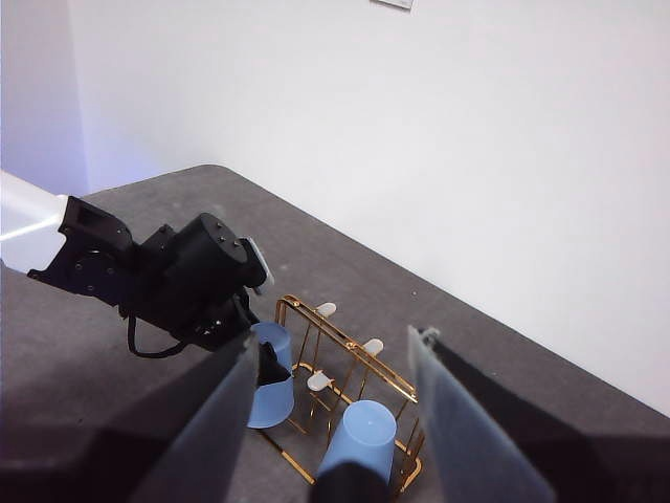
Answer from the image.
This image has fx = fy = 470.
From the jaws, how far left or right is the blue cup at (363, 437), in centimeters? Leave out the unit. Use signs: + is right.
+2.1

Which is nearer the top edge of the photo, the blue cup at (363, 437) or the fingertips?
the fingertips

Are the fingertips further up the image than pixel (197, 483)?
yes

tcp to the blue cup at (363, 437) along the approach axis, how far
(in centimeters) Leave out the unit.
25.5

